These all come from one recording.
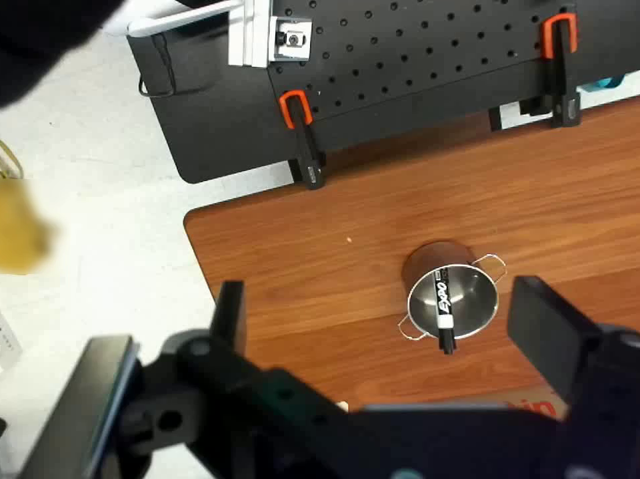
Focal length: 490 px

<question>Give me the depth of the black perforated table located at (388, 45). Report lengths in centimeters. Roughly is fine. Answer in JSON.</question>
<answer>{"answer_cm": 50}</answer>
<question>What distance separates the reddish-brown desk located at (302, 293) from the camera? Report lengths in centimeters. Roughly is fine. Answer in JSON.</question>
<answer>{"answer_cm": 63}</answer>
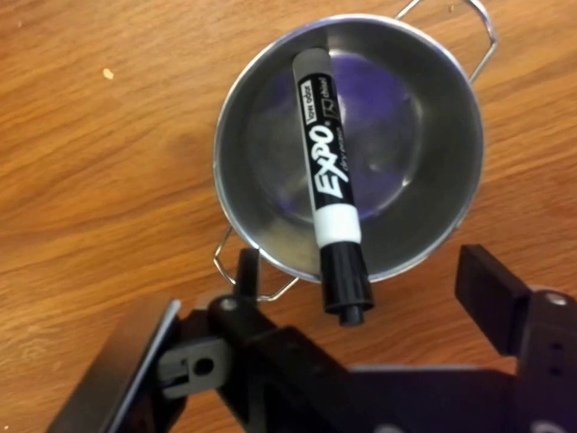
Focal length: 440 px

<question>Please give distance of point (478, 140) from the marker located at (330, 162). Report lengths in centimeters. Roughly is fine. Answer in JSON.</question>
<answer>{"answer_cm": 6}</answer>
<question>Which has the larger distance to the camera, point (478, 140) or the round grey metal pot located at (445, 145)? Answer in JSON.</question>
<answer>{"answer": "round grey metal pot located at (445, 145)"}</answer>
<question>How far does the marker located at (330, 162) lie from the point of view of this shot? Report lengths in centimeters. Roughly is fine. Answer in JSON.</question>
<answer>{"answer_cm": 17}</answer>
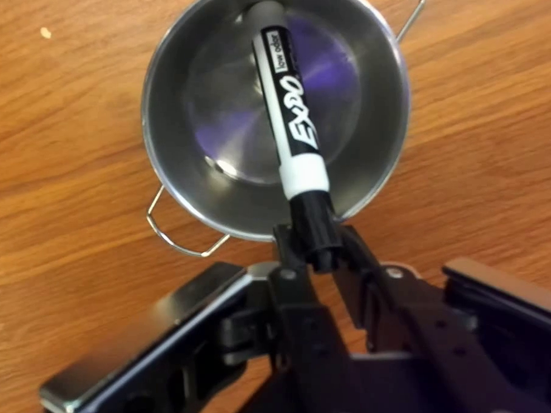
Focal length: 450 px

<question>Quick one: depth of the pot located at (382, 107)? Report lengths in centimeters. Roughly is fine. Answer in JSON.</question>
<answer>{"answer_cm": 20}</answer>
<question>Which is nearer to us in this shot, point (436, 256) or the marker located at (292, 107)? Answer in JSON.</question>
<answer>{"answer": "marker located at (292, 107)"}</answer>
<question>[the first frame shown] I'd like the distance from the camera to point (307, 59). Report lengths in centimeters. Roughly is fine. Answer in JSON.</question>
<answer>{"answer_cm": 51}</answer>
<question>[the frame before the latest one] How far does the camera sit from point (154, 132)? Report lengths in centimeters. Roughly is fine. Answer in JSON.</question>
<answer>{"answer_cm": 23}</answer>
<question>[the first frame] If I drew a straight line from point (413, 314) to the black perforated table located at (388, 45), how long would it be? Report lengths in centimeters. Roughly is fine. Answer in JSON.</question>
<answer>{"answer_cm": 30}</answer>
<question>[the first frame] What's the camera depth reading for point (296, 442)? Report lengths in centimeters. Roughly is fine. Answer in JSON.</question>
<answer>{"answer_cm": 8}</answer>
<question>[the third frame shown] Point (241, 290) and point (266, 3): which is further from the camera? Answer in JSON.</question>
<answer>{"answer": "point (266, 3)"}</answer>
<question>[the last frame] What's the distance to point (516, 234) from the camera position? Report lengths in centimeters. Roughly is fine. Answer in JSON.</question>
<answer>{"answer_cm": 25}</answer>
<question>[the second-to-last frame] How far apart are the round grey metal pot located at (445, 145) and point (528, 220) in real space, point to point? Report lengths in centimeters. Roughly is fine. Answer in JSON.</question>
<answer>{"answer_cm": 8}</answer>
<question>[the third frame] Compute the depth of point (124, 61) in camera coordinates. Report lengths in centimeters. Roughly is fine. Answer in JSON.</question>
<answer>{"answer_cm": 22}</answer>
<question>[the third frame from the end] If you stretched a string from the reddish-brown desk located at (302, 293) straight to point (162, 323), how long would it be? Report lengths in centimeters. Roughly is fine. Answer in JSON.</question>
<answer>{"answer_cm": 110}</answer>
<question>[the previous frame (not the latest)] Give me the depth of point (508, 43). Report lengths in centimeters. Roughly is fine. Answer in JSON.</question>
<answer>{"answer_cm": 21}</answer>
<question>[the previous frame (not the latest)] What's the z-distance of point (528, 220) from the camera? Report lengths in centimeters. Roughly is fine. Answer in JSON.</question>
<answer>{"answer_cm": 23}</answer>
